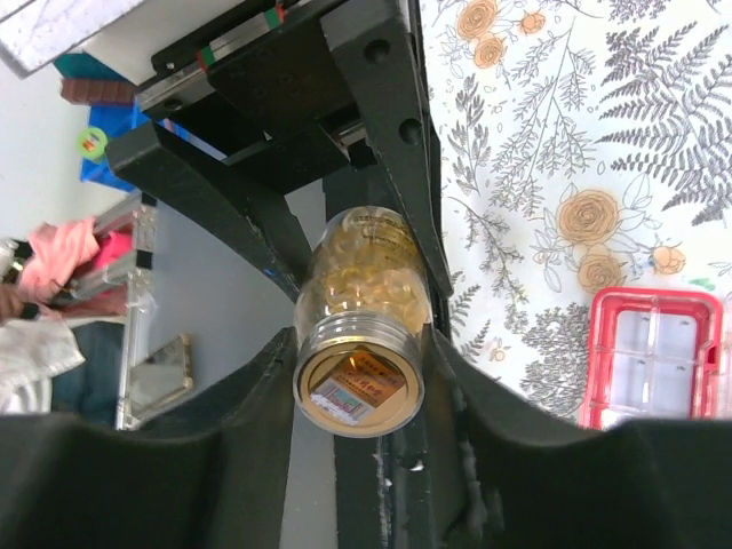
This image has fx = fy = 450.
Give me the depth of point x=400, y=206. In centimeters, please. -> Approx. 17 cm
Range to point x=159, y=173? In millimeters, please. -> Approx. 146 mm
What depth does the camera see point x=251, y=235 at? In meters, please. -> Approx. 0.18 m
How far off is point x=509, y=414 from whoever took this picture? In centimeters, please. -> Approx. 8 cm
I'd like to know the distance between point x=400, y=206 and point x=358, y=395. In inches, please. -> Approx. 3 in
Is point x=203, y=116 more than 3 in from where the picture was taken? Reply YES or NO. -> YES
